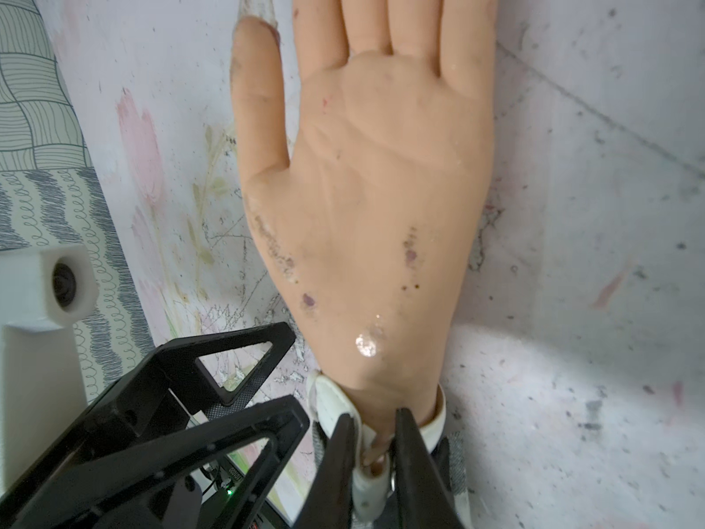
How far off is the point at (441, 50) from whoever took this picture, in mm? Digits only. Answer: 78
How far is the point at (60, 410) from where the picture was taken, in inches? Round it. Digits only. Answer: 6
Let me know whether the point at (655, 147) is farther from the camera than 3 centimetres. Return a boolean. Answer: true
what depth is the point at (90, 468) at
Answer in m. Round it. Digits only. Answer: 0.10
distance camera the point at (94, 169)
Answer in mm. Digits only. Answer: 516
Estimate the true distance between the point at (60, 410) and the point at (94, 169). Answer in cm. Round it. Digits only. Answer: 52
